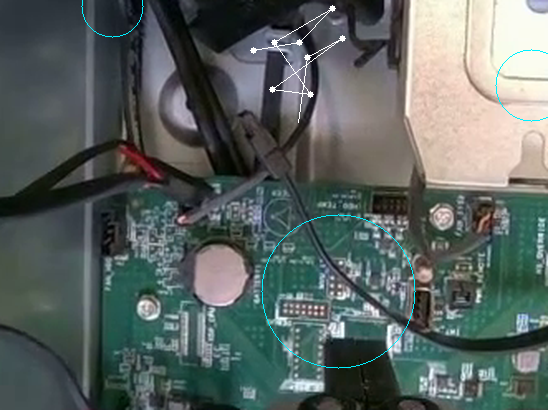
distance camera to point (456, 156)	12.2 centimeters
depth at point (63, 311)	20.4 centimeters
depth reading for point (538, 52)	11.7 centimeters
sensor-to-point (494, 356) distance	20.7 centimeters
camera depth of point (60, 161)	19.4 centimeters
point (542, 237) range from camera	20.1 centimeters
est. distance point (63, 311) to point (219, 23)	10.0 centimeters
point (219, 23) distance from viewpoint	19.8 centimeters
